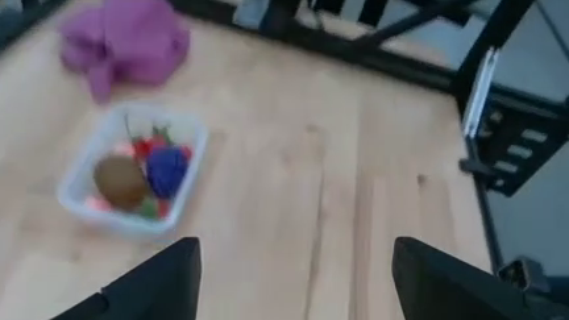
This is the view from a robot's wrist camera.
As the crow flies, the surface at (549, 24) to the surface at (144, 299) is 394 cm.
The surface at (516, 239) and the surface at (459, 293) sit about 199 cm from each other.
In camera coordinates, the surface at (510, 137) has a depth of 84 cm.
